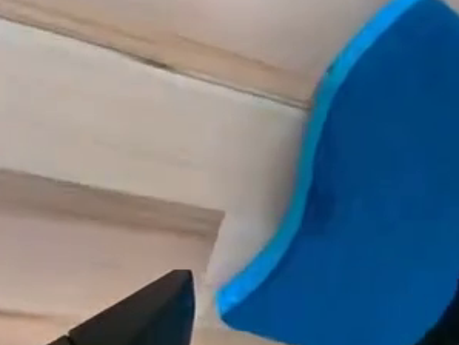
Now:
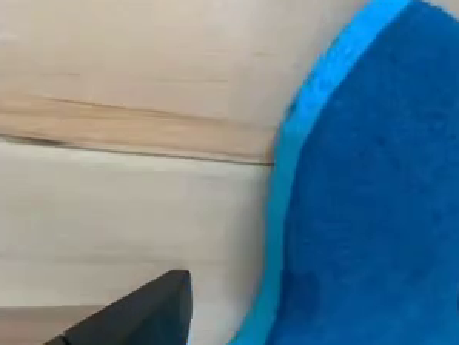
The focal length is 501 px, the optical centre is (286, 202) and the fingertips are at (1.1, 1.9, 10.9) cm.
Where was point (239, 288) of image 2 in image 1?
[272, 207]
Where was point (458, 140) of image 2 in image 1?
[452, 107]
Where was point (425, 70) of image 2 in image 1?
[434, 48]
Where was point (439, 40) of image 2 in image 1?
[447, 28]
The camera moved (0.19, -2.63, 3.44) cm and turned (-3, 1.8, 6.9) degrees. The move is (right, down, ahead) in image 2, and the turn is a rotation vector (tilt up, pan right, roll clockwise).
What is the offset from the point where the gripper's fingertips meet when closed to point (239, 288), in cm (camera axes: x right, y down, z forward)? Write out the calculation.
In image 1: (272, 207)
Lens distortion: small
With the camera's turn undone = (272, 207) rotated by (3, -1.8, -6.9) degrees = (255, 183)
Disparity in y = 183 - 288 = -105 px
Pixels from centre = 183 - 202 = -19 px
Depth = (focal length × move down - pixels from centre × move ahead) / disparity = (501 × (-2.63) - (-19) × 3.44) / (-105) = (-1317.63 - (-65.36)) / (-105) = -1252.27 / (-105) = 11.9 cm
Right of the camera = (x - centre x) × depth / focal length = (239 - 286) × 11.9 / 501 = -1.1 cm
Down from the camera = (y - centre y) × depth / focal length = (288 - 202) × 11.9 / 501 = 2.0 cm
From the fingertips = (right, down, depth) - fingertips = (-1.1, 2.0, 11.9) - (1.1, 1.9, 10.9) = (-2.2, 0.1, 1.0) cm
Is that point where the fingertips would close? maybe
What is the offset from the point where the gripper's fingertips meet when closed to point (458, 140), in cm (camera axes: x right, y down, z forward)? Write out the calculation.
In image 1: (452, 107)
Lens distortion: small
With the camera's turn undone = (452, 107) rotated by (3, -1.8, -6.9) degrees = (422, 62)
Disparity in y = 62 - 140 = -78 px
Pixels from centre = 62 - 202 = -140 px
Depth = (focal length × move down - pixels from centre × move ahead) / disparity = (501 × (-2.63) - (-140) × 3.44) / (-78) = (-1317.63 - (-481.6)) / (-78) = -836.03 / (-78) = 10.7 cm
Right of the camera = (x - centre x) × depth / focal length = (458 - 286) × 10.7 / 501 = 3.7 cm
Down from the camera = (y - centre y) × depth / focal length = (140 - 202) × 10.7 / 501 = -1.3 cm
From the fingertips = (right, down, depth) - fingertips = (3.7, -1.3, 10.7) - (1.1, 1.9, 10.9) = (2.6, -3.2, -0.2) cm
Is that point where the fingertips would close? no
